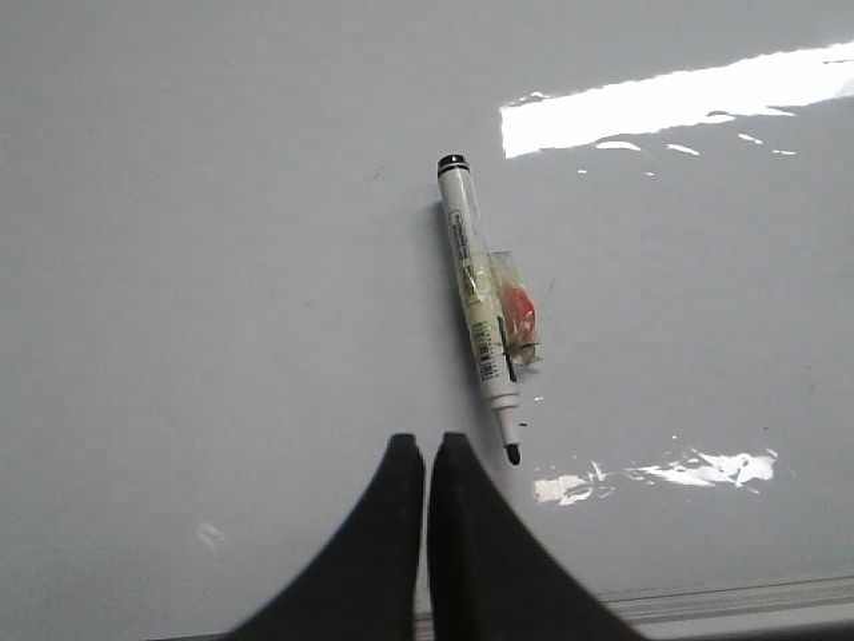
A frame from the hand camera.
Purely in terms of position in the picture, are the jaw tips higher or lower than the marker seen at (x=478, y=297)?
Lower.

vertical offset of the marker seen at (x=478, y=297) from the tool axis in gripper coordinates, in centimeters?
Down 2.5 cm.

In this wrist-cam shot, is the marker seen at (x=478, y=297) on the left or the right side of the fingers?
Right.

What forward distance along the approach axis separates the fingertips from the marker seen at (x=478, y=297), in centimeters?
15.7 cm.

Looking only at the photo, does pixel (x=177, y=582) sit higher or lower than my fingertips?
Lower.

